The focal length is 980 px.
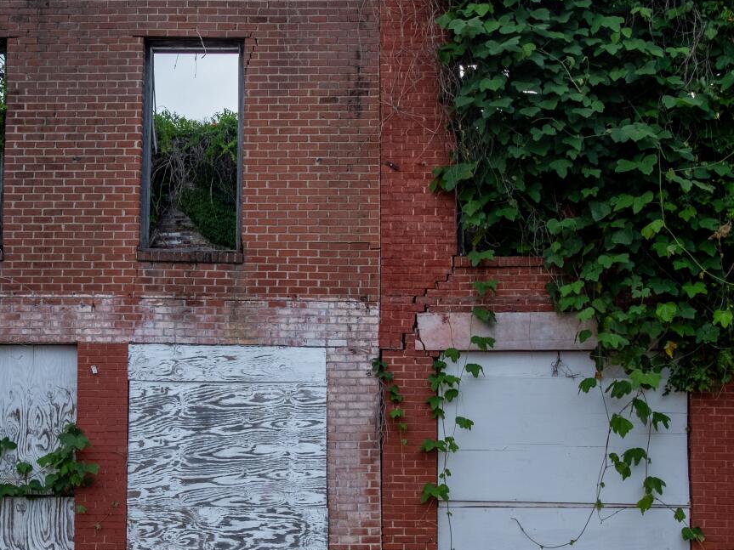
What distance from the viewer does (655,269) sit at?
371 inches

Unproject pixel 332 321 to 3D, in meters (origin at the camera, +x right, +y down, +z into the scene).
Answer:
(-0.34, 0.45, 9.33)

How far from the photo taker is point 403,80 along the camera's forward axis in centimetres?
977

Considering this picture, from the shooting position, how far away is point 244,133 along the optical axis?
961 cm

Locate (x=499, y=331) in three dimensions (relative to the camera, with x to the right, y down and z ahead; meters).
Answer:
(1.23, 0.55, 9.41)

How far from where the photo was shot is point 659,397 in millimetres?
9438

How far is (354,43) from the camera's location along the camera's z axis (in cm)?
982

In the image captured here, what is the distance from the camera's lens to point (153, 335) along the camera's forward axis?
9179 mm

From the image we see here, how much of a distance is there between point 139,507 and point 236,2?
5.02m

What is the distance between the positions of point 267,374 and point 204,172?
2.69 m

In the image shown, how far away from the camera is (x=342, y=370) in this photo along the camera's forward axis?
30.4 feet

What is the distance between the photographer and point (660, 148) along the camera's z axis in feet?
30.8

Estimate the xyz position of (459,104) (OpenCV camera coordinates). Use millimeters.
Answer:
(841, -1573, 9472)

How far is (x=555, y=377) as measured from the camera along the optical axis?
30.9 feet

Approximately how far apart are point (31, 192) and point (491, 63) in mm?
4542

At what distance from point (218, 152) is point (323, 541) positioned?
4.49 meters

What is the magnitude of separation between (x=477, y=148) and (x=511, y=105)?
20.3 inches

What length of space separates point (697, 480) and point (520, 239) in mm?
2786
